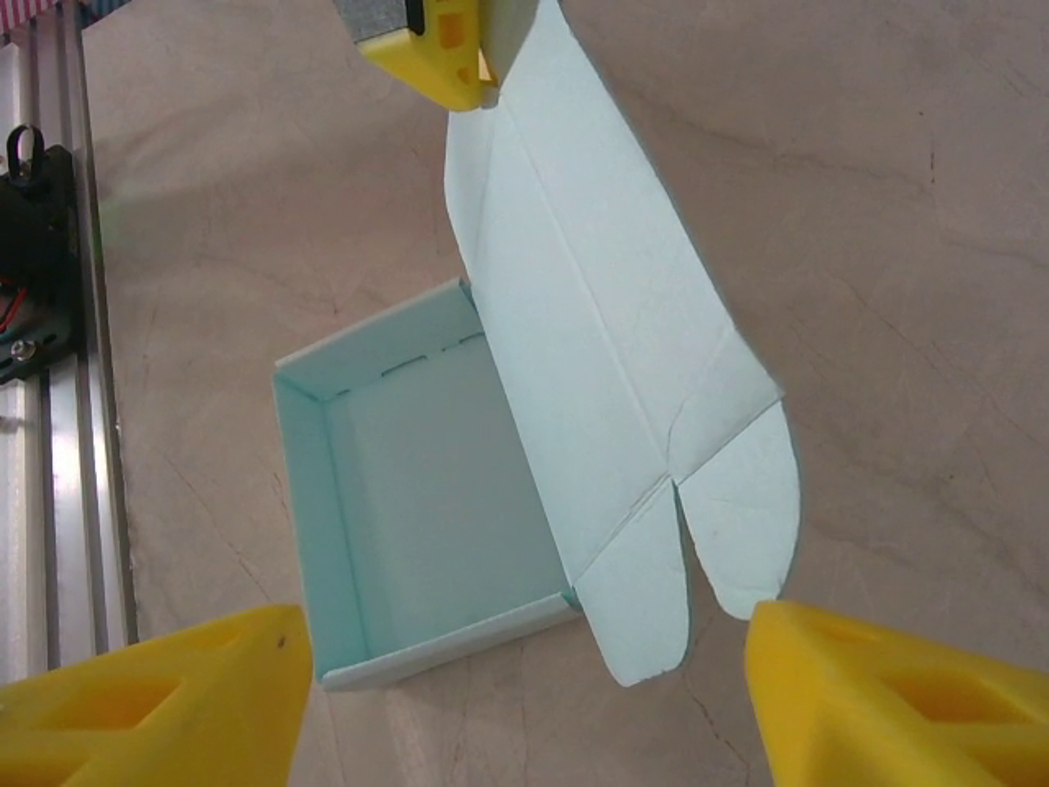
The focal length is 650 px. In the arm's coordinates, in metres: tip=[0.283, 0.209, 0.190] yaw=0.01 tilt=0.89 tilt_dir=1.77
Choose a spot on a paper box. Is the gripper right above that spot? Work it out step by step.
Paper box: pixel (515, 446)
Spot straight below the gripper: (617, 656)
Gap right in the picture ≈ -0.047 m
Gap up in the picture ≈ 0.093 m
Picture right, in the arm's axes = (cos(yaw), sin(yaw)) = (cos(0.01), sin(0.01)) = (1.000, 0.010)
Picture up, in the arm's axes = (-sin(yaw), cos(yaw)) = (-0.010, 1.000)
Move = gap right × picture right + gap up × picture up = -0.047 × (1.000, 0.010) + 0.093 × (-0.010, 1.000) = (-0.048, 0.093) m
Target = tip + move = (0.283, 0.209) + (-0.048, 0.093) = (0.235, 0.302) m
Length of the move = √((-0.048)² + 0.093²) = 0.105 m
Lined up (within 0.02 m)? 0.105 ≥ 0.02, so no
